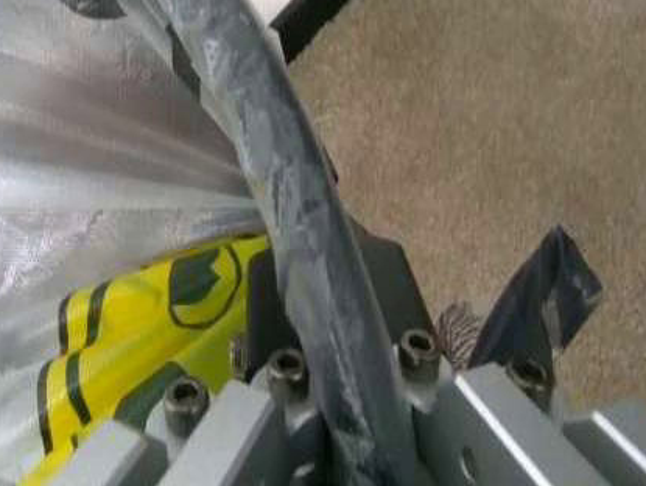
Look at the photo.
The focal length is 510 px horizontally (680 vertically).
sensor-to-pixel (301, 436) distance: 0.089m
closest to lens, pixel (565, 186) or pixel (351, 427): Pixel (351, 427)
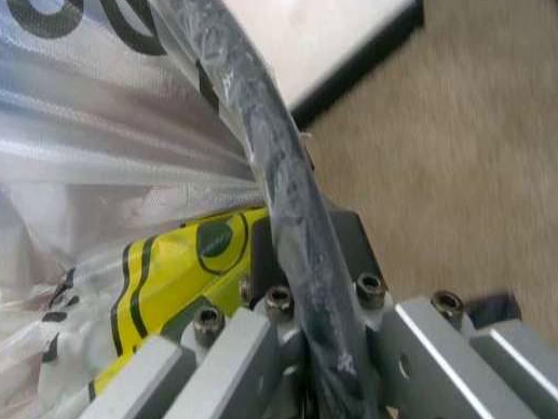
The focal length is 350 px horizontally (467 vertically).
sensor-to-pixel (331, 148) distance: 0.551m
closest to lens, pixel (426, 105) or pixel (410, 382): Pixel (410, 382)
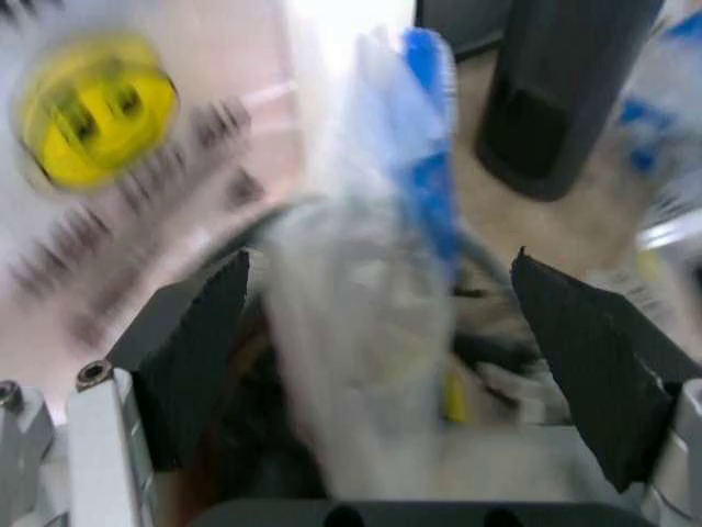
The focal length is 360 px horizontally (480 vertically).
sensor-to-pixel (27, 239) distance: 0.267m
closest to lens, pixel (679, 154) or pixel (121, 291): Pixel (121, 291)
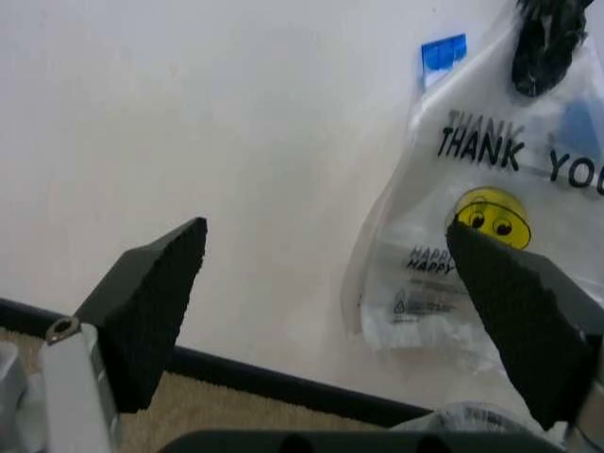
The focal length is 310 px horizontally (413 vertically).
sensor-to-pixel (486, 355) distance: 0.503m
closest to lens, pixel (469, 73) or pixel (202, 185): Pixel (469, 73)
